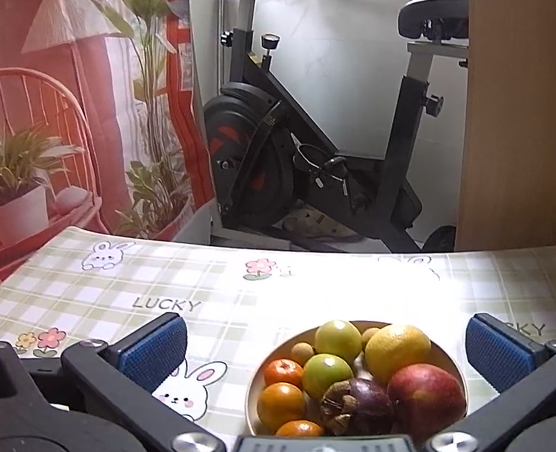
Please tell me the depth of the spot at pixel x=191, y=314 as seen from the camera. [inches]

21.0 inches

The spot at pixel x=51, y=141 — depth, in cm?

81.7 centimetres

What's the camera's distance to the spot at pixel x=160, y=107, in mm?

1184 millimetres

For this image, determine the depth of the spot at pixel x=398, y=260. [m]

0.587 metres

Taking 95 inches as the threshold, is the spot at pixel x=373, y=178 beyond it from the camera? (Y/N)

N

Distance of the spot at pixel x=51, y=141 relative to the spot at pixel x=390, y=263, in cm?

69.7 centimetres

